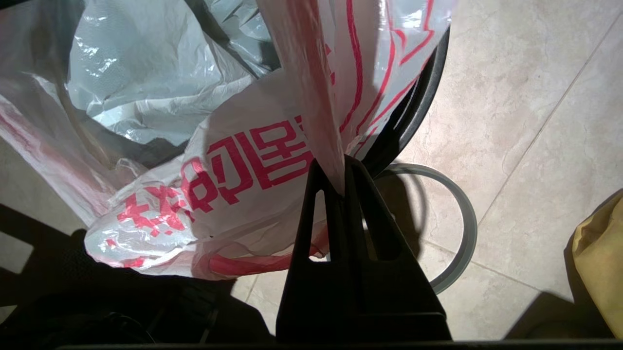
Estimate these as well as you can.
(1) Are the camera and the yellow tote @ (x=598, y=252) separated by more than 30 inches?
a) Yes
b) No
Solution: b
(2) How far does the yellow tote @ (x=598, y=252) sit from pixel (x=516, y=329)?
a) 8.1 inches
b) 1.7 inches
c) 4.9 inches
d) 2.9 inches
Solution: a
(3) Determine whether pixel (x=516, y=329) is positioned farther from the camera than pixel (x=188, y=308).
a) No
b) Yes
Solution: b
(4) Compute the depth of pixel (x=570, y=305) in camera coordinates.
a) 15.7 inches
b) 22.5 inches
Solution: b
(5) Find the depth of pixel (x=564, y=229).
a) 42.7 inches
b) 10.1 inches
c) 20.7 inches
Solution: c
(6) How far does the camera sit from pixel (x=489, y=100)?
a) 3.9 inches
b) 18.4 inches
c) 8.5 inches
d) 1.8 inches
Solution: b
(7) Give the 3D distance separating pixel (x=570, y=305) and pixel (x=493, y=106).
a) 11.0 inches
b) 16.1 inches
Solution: b
